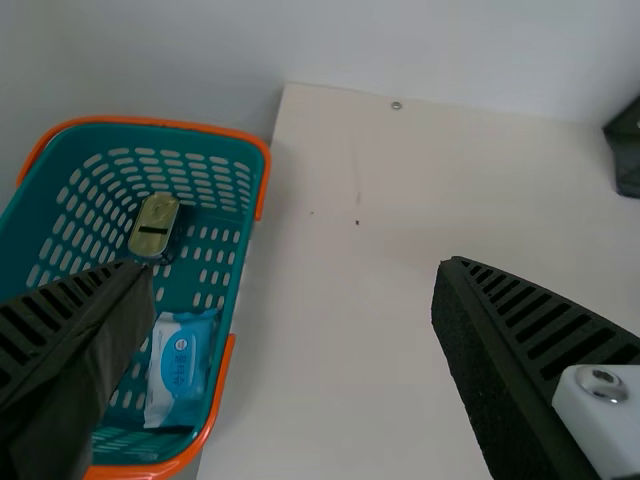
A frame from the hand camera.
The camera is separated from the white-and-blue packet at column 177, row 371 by 0.48 m.
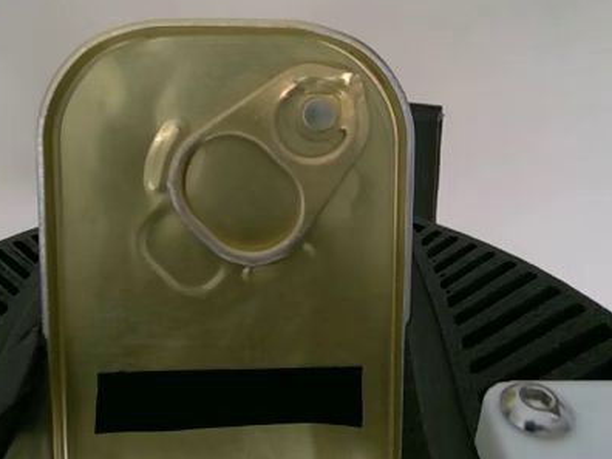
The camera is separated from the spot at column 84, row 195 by 0.09 m.
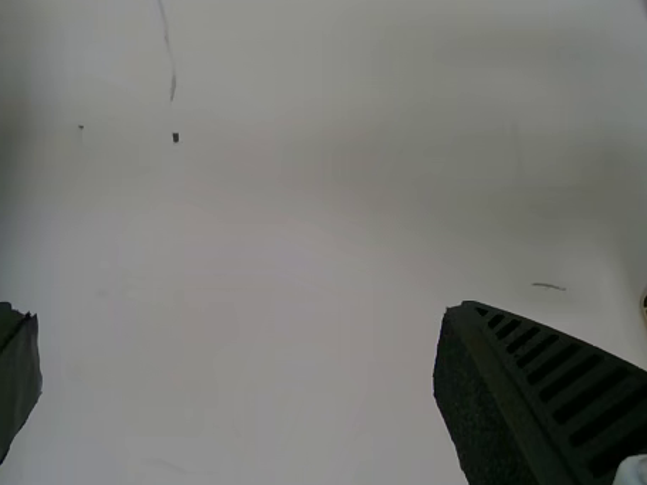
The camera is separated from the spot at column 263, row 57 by 0.37 m.
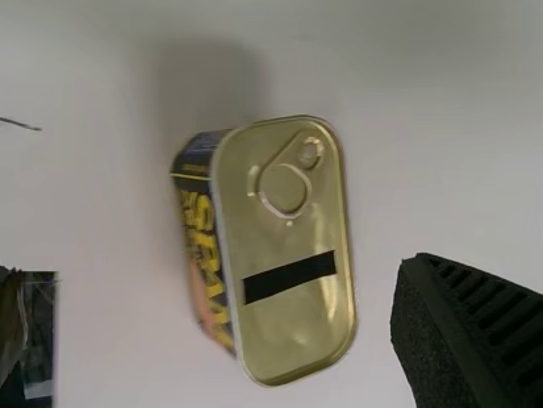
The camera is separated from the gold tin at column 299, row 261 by 0.18 m.
